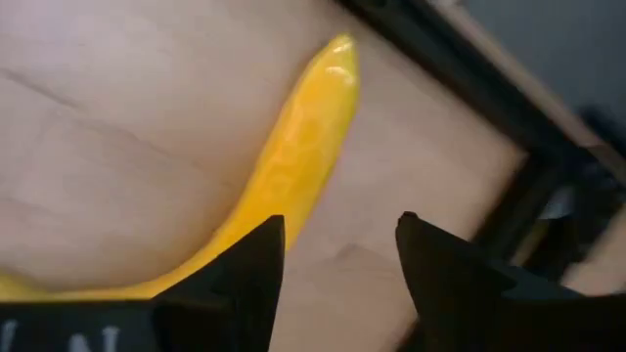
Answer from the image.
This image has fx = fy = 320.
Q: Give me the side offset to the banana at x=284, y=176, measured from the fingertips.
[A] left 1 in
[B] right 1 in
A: [A]
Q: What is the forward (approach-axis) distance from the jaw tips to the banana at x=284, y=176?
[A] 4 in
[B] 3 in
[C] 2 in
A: [C]
